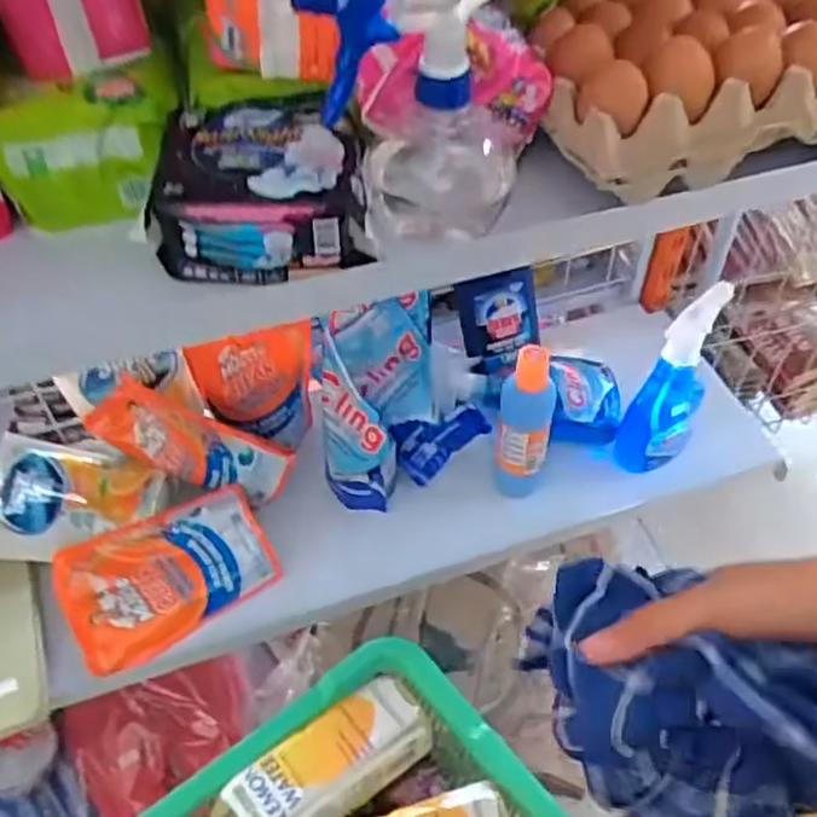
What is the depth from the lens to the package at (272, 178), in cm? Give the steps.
Edge pixels: (148, 200), (358, 202)
Physical size parallel to the image plane ≈ 12.7 cm
Apparent size = √((358 - 148)² + (202 - 200)²) = 210 px
Focal length ≈ 820 px
Distance from the camera = focal length × physical size / apparent size = 820 × 12.7 / 210 = 49.6 cm
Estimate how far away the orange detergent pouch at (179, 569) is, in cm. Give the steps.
Edge pixels: (67, 625), (264, 532)
Physical size parallel to the image plane ≈ 20.5 cm
Apparent size = √((264 - 67)² + (625 - 532)²) = 218 px
Distance from the camera = focal length × physical size / apparent size = 820 × 20.5 / 218 = 77.1 cm
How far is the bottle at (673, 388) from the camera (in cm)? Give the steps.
Edge pixels: (727, 281), (632, 473)
Physical size parallel to the image plane ≈ 21.3 cm
Apparent size = √((727 - 632)² + (473 - 281)²) = 214 px
Distance from the camera = focal length × physical size / apparent size = 820 × 21.3 / 214 = 81.6 cm
